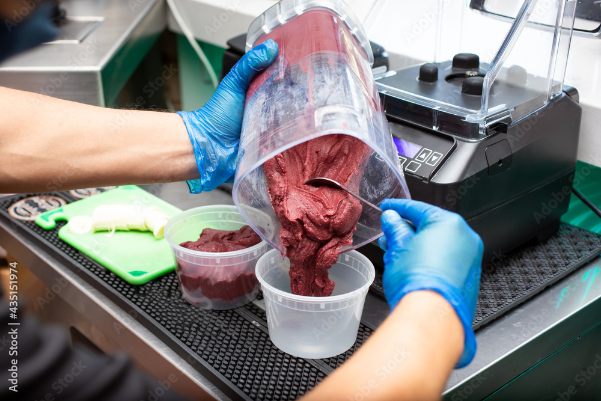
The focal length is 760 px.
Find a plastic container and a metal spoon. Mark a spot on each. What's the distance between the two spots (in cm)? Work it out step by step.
Plastic container: pixel (315, 312), depth ~ 78.3 cm
Metal spoon: pixel (339, 187), depth ~ 76.8 cm
Offset across the image ~ 13.0 cm
Depth offset = 78.3 - 76.8 = 1.5 cm
Distance = sqrt(offset across the image**2 + depth offset**2) = sqrt(13.0**2 + 1.5**2) = 13.1 cm
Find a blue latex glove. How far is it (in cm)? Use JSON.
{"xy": [432, 259], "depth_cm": 66.8}
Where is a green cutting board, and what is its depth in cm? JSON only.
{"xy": [121, 244], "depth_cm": 100.7}
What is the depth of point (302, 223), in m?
0.752
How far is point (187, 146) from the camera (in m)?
0.902
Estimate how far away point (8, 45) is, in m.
1.339
